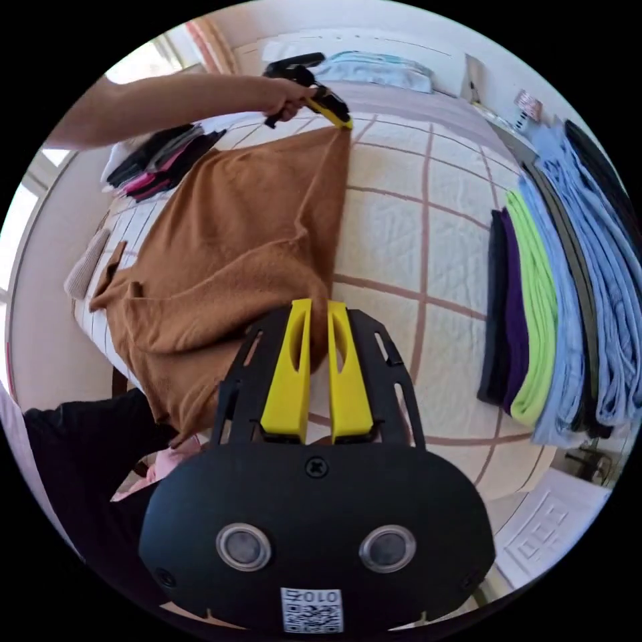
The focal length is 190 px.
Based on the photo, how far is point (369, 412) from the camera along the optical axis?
64 mm

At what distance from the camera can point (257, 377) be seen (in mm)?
74

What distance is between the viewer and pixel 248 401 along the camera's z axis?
66mm

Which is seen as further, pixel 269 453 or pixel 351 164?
pixel 351 164

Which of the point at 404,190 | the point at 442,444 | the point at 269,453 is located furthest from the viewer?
the point at 404,190

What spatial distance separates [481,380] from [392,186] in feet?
1.110

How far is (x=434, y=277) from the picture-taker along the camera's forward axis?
22.8 centimetres

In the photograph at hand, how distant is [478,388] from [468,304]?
0.390ft

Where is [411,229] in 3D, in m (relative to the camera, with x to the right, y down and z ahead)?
(0.138, -0.147, 0.242)

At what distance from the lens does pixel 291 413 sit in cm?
6.3

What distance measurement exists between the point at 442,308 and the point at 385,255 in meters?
0.106

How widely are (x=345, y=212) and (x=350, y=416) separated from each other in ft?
0.940

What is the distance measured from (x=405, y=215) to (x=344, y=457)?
319mm

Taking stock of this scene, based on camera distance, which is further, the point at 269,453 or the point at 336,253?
the point at 336,253

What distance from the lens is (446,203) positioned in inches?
9.58

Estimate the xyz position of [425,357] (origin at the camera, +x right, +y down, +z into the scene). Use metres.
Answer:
(0.130, 0.038, 0.210)

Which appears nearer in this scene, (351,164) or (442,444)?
(442,444)

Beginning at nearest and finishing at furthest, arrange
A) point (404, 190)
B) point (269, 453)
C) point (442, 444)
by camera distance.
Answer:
point (269, 453) → point (442, 444) → point (404, 190)

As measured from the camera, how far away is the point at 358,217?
9.99 inches

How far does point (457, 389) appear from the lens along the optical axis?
0.647ft

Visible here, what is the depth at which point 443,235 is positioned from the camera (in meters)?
0.235

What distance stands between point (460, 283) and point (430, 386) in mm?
153

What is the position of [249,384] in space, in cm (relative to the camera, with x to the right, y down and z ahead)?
(-2.9, 2.4, 7.2)
